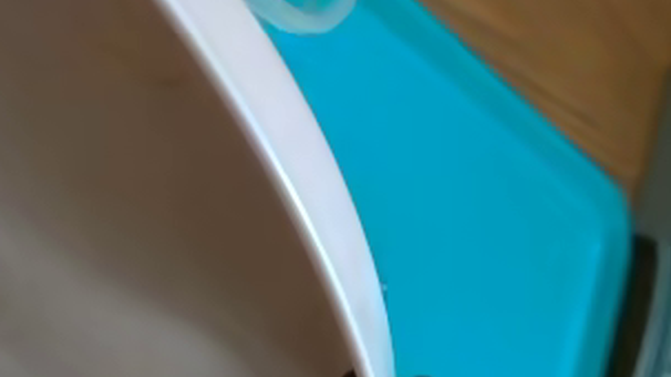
Which lies at a shorter distance from the camera: point (x=43, y=253) or point (x=455, y=41)?
(A) point (x=43, y=253)
(B) point (x=455, y=41)
-> (A)
Where along the depth axis is the white plate @ (x=12, y=194), counting from the camera?
(A) 21.0 centimeters
(B) 11.0 centimeters
(C) 39.9 centimeters
-> (B)
Could you estimate how far point (x=191, y=342) is from the camera?
(A) 5.4 centimeters
(B) 22.9 centimeters
(C) 2.6 centimeters
(D) 11.1 centimeters
-> (D)
How far is point (x=448, y=187) from me, looking through this camera?
(A) 41.6 centimeters
(B) 22.5 centimeters
-> (A)
